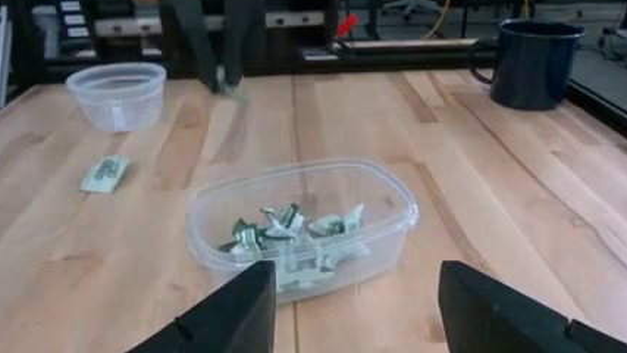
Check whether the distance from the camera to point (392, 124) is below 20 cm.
no

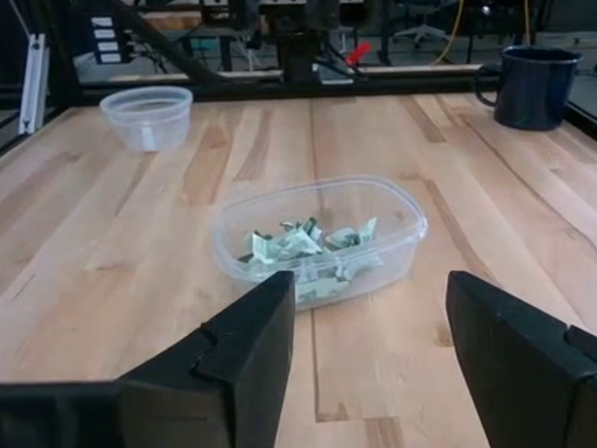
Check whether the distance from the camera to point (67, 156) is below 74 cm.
yes

